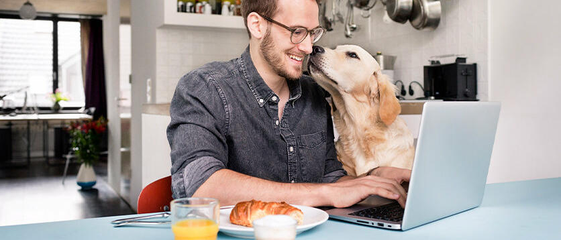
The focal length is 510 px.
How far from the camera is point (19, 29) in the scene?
934 centimetres

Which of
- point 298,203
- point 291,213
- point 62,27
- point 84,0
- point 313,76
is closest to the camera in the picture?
point 291,213

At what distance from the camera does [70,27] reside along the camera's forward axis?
973cm

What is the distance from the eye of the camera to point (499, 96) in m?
2.62

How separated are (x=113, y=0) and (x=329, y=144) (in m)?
4.85

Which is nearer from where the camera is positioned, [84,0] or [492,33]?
[492,33]

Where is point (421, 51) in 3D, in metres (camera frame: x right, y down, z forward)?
(0.87, -0.42, 3.17)

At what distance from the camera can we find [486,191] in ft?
4.39

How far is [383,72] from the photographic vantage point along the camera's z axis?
10.5 ft

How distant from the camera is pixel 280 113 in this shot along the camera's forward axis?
149cm

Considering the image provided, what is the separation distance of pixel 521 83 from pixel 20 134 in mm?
8918

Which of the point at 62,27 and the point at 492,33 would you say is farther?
the point at 62,27

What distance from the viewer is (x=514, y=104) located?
8.32 ft

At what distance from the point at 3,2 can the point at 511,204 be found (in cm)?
886

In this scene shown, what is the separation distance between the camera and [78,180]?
596cm

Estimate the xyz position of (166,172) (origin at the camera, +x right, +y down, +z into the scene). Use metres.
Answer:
(-0.69, 0.32, 3.13)

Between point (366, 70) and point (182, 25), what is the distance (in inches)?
97.8

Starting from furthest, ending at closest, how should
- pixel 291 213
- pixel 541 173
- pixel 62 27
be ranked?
1. pixel 62 27
2. pixel 541 173
3. pixel 291 213

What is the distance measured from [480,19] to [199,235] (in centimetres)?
245

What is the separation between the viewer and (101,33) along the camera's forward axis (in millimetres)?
9852

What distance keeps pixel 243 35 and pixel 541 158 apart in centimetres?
248

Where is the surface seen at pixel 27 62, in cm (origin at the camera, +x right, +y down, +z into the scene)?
(-464, -106, 943)

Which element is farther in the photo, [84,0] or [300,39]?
[84,0]
